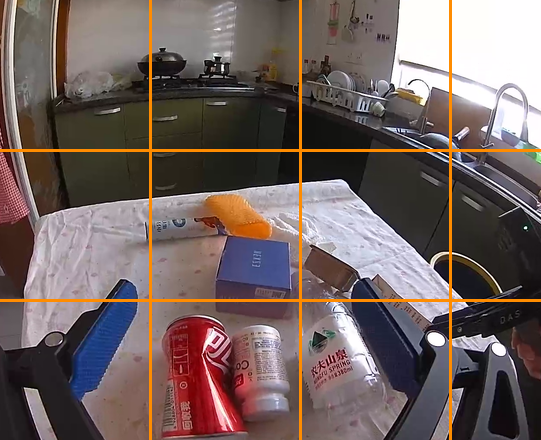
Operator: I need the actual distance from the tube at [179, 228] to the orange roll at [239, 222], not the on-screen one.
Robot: Looks like 99 mm.
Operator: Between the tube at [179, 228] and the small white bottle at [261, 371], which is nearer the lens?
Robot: Pretty sure it's the small white bottle.
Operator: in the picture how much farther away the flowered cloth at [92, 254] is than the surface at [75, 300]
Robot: That's about 67 mm.
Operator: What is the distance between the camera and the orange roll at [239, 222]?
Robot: It's about 325 mm away.
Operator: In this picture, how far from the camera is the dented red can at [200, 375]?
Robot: It's about 157 mm away.
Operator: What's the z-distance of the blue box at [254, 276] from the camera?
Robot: About 266 mm.
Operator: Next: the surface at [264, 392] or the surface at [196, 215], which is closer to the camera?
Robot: The surface at [264, 392] is closer.
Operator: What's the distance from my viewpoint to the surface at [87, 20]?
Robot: 1072 mm from the camera.
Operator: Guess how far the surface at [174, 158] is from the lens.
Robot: The depth is 1489 mm.
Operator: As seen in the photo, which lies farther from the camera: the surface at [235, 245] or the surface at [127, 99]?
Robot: The surface at [127, 99].
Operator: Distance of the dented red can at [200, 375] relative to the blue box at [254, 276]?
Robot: Looks like 124 mm.
